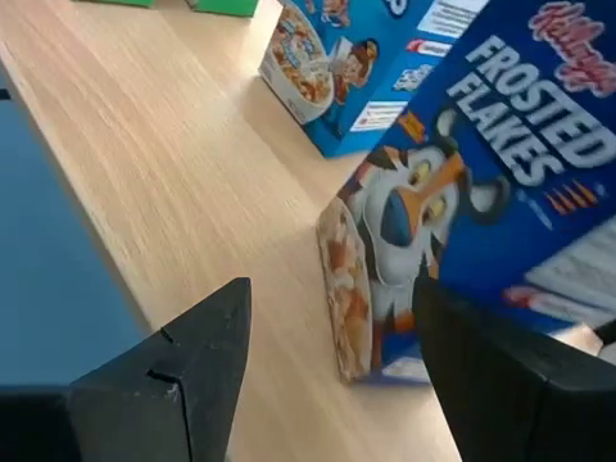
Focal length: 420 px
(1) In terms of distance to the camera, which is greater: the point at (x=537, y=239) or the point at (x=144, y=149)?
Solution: Looks like the point at (x=144, y=149).
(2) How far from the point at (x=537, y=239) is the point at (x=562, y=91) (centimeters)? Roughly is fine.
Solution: The distance is about 3 cm.
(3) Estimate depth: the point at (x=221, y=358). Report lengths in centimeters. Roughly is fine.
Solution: Close to 8 cm.
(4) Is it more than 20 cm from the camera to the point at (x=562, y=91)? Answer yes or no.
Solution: No.
